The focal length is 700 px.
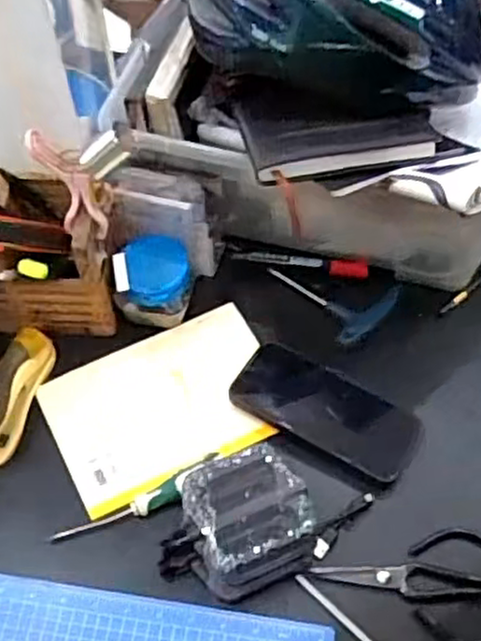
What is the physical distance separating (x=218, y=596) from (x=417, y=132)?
1.313 feet

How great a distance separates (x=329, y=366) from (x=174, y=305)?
0.15 metres

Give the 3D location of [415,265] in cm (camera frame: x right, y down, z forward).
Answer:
(17.3, -5.3, 70.3)

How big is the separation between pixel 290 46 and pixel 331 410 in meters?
0.30

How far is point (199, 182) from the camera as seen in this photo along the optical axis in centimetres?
66.3

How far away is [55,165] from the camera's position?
22.57 inches

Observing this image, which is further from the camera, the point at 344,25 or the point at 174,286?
the point at 174,286

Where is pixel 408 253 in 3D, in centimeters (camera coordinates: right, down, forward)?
(16.5, -6.4, 69.6)

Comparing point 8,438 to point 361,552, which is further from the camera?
point 8,438

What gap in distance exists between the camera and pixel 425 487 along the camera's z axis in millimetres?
594

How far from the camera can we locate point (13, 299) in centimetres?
63.9

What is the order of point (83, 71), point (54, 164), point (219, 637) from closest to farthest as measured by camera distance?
point (219, 637), point (54, 164), point (83, 71)

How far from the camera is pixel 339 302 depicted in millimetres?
692

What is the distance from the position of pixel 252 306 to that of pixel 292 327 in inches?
1.78

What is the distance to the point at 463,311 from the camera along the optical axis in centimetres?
70.0

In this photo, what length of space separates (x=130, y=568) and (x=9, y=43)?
0.44 meters

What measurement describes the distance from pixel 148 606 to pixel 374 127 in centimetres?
42.3

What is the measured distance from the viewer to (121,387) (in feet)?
2.22

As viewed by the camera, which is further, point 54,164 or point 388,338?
point 388,338

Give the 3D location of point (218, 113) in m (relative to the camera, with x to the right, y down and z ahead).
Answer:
(-0.021, -0.193, 0.688)

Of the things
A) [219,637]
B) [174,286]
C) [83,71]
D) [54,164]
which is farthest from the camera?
[83,71]

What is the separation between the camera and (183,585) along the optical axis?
55.3 cm

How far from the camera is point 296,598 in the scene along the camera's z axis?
1.767 feet
